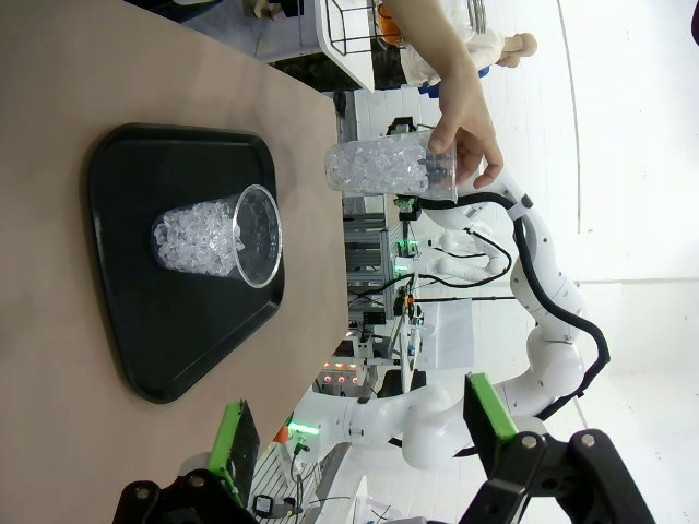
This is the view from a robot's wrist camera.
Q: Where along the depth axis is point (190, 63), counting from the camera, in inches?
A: 14.5 in
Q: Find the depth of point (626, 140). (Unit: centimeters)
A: 290.9 cm
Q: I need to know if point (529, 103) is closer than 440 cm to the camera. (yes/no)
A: yes
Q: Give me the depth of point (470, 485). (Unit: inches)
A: 99.3 in
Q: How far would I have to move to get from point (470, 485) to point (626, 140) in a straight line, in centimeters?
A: 328.2 cm
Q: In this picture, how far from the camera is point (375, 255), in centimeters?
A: 287.4 cm
